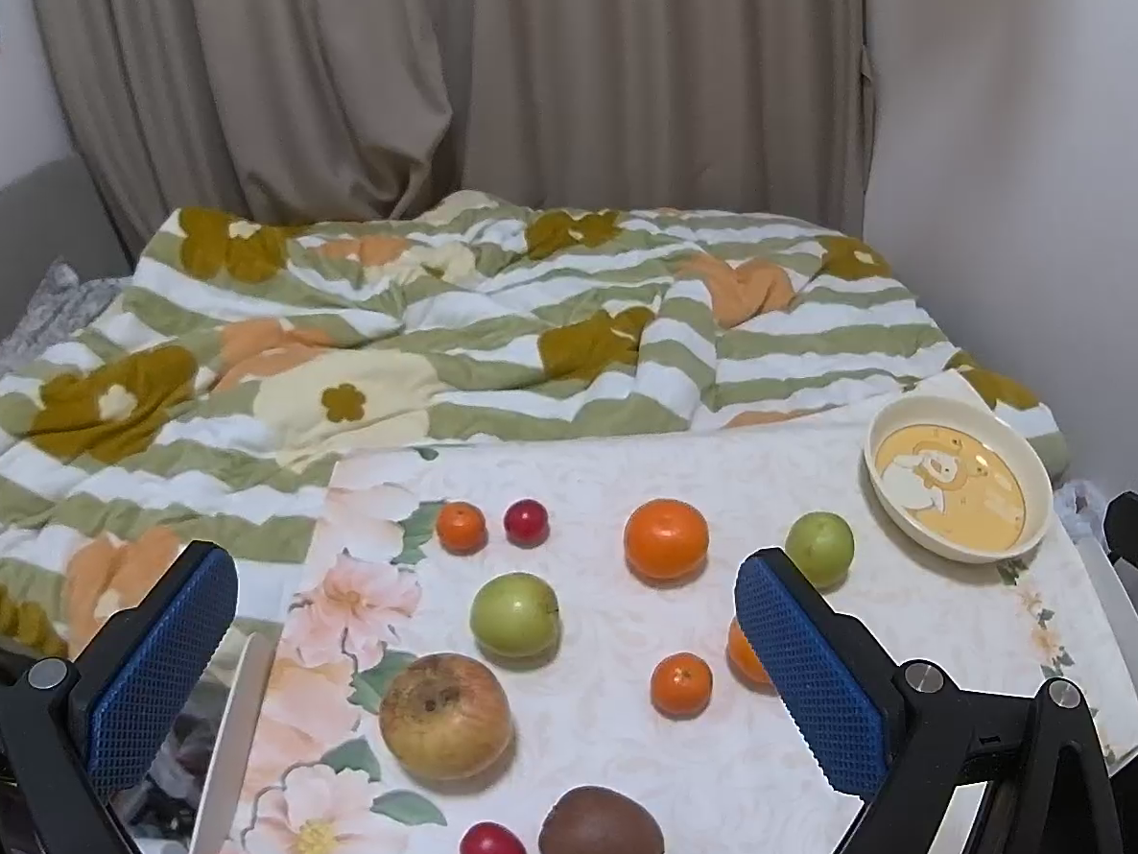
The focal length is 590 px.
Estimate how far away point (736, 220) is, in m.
1.321
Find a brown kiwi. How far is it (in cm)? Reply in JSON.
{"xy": [602, 839], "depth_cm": 21.5}
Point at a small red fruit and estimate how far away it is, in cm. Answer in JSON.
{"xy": [491, 850], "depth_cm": 22.7}
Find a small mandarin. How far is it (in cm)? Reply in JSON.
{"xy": [681, 682], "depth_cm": 29.2}
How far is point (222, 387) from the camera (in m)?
0.907
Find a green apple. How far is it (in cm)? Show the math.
Location: (515, 615)
Edges: (470, 628), (560, 615)
Size in pixels = sqrt((560 - 470)^2 + (628 - 615)^2) = 91 px
Physical size: about 5.4 cm
Depth = focal length * physical size / size in pixels = 590 * 5.4 / 91 = 35.0 cm
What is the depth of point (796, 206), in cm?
148.5
